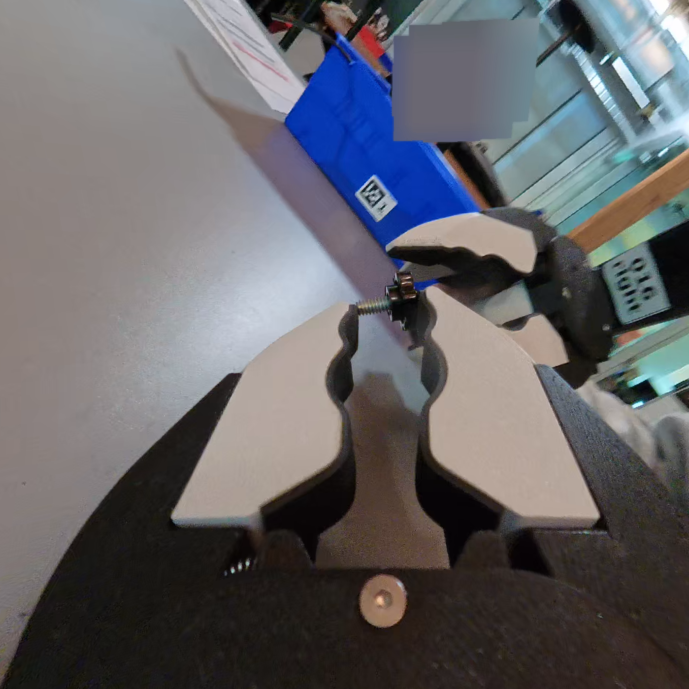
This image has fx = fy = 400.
Measured from the camera, the spot at pixel (184,12) is 16 in away.
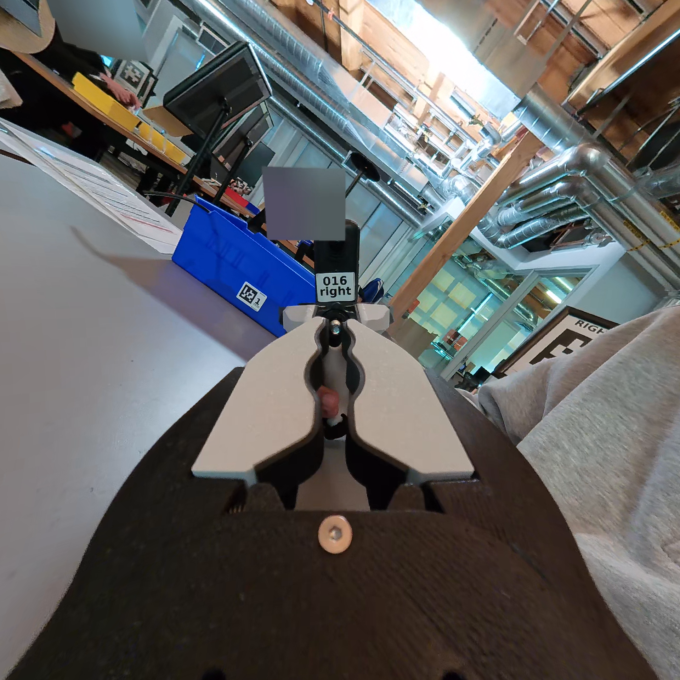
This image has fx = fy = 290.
Measured from the camera, the printed sheet at (92,187) is 19 in away.
